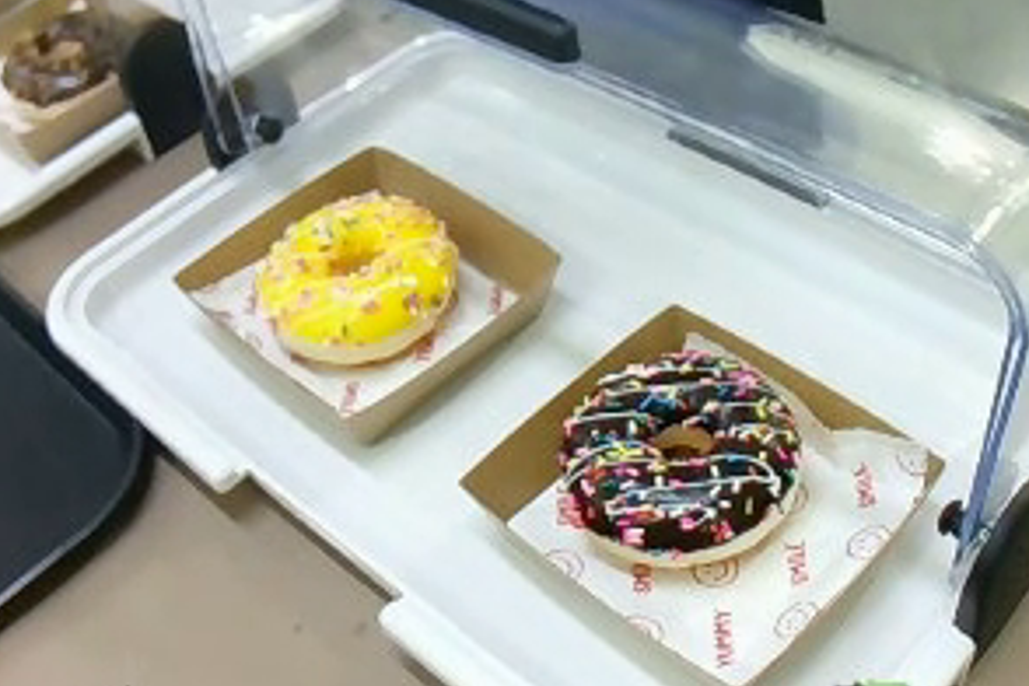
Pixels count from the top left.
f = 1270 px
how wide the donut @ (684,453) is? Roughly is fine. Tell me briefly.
Looks like 9 centimeters.

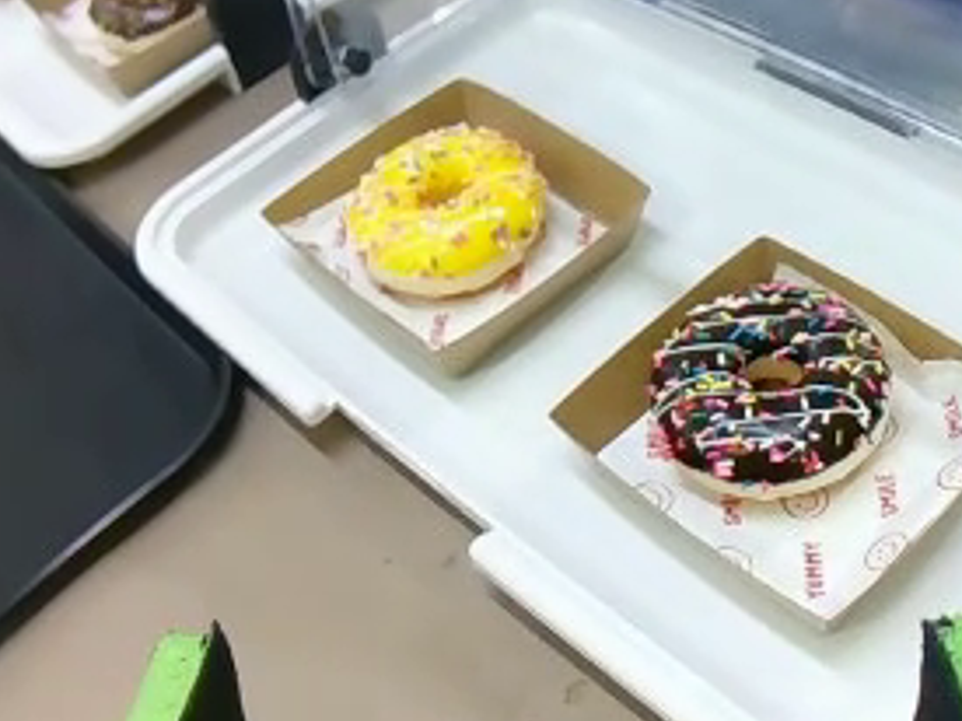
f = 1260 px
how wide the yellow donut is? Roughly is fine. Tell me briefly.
Looks like 9 centimeters.

